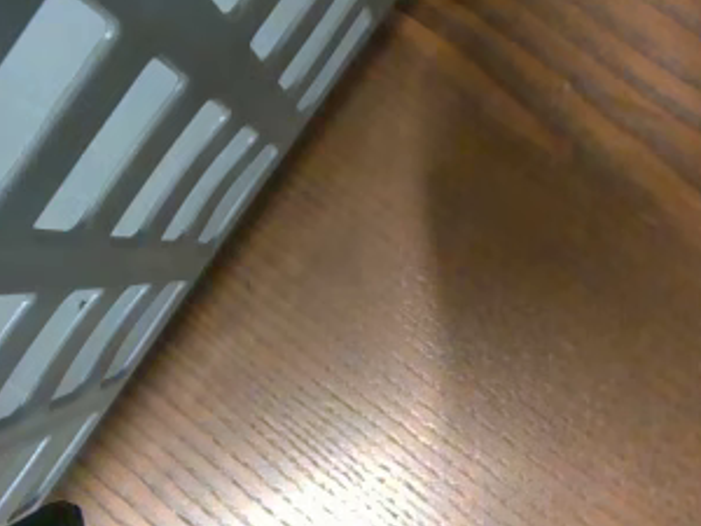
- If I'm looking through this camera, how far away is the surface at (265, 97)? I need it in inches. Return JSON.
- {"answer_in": 6.5}
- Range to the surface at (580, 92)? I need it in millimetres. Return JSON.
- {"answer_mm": 208}
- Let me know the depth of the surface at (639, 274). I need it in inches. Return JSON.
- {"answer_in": 7.9}
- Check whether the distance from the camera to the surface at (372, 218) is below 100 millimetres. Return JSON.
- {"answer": false}
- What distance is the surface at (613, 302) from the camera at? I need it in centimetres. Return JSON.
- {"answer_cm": 20.1}
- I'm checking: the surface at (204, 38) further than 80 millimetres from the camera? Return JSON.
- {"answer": true}
